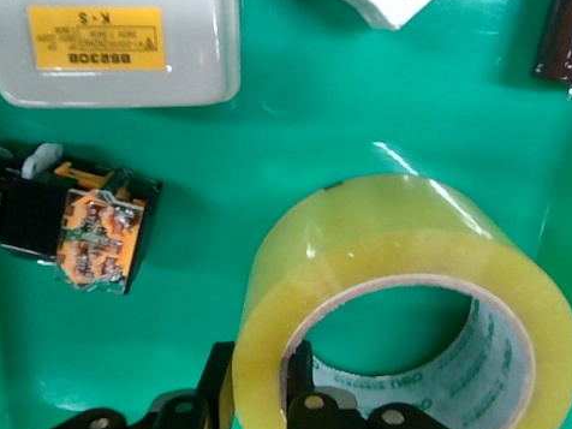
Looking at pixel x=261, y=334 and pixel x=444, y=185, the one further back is pixel x=444, y=185.
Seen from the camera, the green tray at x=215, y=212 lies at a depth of 177 mm.
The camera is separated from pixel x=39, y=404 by 212 mm.
